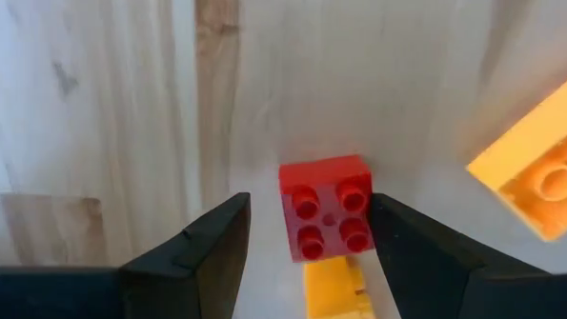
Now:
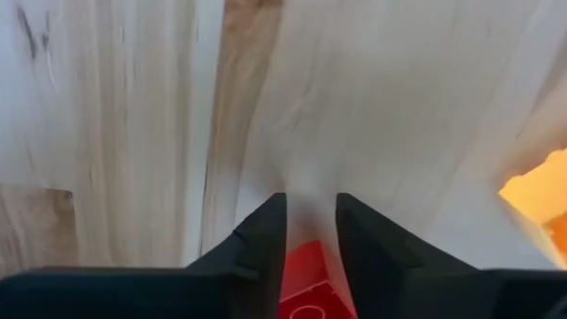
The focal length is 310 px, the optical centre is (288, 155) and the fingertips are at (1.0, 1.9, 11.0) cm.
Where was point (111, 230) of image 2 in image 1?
[132, 228]
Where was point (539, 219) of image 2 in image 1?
[496, 185]
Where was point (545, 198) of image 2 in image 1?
[501, 164]
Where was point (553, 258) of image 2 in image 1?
[525, 224]
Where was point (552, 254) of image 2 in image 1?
[522, 220]
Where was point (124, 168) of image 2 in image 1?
[136, 174]
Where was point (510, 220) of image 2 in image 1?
[485, 192]
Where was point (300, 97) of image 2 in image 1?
[266, 100]
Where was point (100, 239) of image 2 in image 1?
[124, 236]
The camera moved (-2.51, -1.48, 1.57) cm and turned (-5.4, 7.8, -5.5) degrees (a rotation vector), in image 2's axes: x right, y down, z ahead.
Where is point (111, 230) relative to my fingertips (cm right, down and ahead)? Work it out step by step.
Match in image 1: (132, 228)
Lens distortion: small
Without the rotation = (132, 228) rotated by (5.4, -7.8, 5.5) degrees = (72, 184)
Shift in y = 184 - 230 = -46 px
Pixels from centre = 184 - 155 = 29 px
Depth = (focal length * move down - pixels from centre * move ahead) / shift = (310 * (-1.48) - 29 * 1.57) / (-46) = (-458.8 - 45.53) / (-46) = -504.33 / (-46) = 11.0 cm
Right of the camera = (x - centre x) * depth / focal length = (111 - 288) * 11.0 / 310 = -6.3 cm
Down from the camera = (y - centre y) * depth / focal length = (230 - 155) * 11.0 / 310 = 2.7 cm
Offset = (right, down, depth) - fingertips = (-6.3, 2.7, 11.0) - (1.0, 1.9, 11.0) = (-7.3, 0.8, 0.0) cm
Between the fingers? no
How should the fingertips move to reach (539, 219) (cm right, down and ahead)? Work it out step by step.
Match in image 1: (496, 185)
Lens distortion: small
Without the rotation = (496, 185) rotated by (5.4, -7.8, 5.5) degrees = (436, 171)
Shift in x = 436 - 539 = -103 px
Pixels from centre = 436 - 288 = 148 px
Depth = (focal length * move right - pixels from centre * move ahead) / shift = (310 * (-2.51) - 148 * 1.57) / (-103) = (-778.1 - 232.36) / (-103) = -1010.46 / (-103) = 9.8 cm
Right of the camera ≈ 8.1 cm
Down from the camera ≈ 2.1 cm
Offset = (right, down, depth) - fingertips = (8.1, 2.1, 9.8) - (1.0, 1.9, 11.0) = (7.1, 0.2, -1.2) cm
Between the fingers? no
